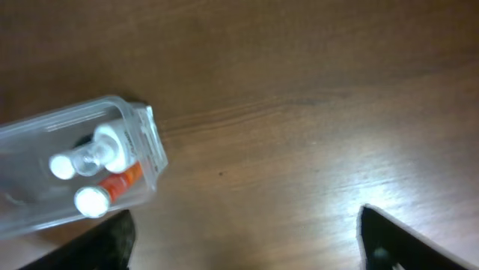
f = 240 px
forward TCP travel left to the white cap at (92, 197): 5 in
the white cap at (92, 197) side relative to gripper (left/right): left
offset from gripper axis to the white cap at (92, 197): left: 6 in and down: 4 in
